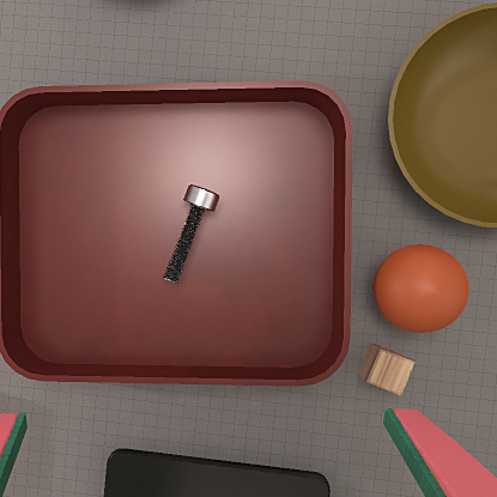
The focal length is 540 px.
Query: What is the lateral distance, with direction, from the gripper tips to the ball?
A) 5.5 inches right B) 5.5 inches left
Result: A
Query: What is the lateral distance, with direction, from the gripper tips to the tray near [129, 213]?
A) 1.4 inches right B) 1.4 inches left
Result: B
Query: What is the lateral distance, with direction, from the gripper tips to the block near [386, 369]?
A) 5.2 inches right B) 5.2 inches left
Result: A
